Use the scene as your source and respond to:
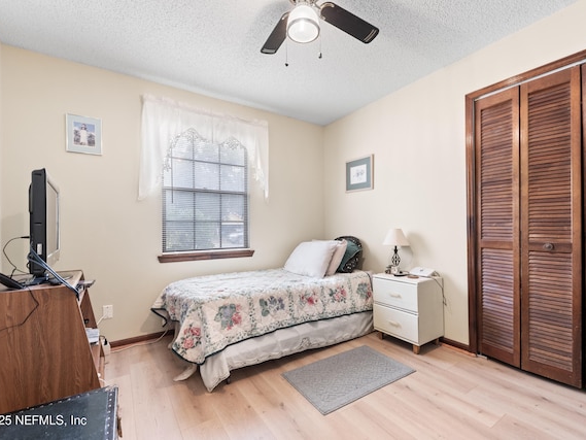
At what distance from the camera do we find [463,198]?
2422 mm

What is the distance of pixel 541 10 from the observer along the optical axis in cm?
189

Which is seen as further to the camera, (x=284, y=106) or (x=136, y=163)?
(x=284, y=106)

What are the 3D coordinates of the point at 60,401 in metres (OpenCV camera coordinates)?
(-0.74, 0.58, 0.95)

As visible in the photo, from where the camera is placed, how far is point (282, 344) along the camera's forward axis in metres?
2.33

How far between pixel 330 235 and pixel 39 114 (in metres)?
3.18

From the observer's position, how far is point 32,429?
2.70ft

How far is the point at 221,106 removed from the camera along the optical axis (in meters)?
3.25

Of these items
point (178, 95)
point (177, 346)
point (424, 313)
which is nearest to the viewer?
point (177, 346)

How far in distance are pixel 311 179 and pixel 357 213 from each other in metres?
0.84

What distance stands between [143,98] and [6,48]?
3.09ft

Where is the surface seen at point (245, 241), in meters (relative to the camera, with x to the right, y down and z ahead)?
(-0.55, 0.26, 3.44)

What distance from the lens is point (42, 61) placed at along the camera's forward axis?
244cm

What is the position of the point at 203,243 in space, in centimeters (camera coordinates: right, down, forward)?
(-97, 26, 317)

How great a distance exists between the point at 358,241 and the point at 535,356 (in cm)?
188

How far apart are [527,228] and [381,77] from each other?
5.94 ft

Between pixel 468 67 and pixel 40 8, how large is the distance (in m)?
3.15

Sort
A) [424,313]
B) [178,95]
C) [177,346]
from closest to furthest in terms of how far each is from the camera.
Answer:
[177,346] → [424,313] → [178,95]

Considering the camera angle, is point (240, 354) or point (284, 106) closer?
point (240, 354)

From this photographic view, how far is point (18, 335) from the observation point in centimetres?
107

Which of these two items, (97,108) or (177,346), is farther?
(97,108)

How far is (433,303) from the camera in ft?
8.23

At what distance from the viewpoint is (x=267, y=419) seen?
169 cm
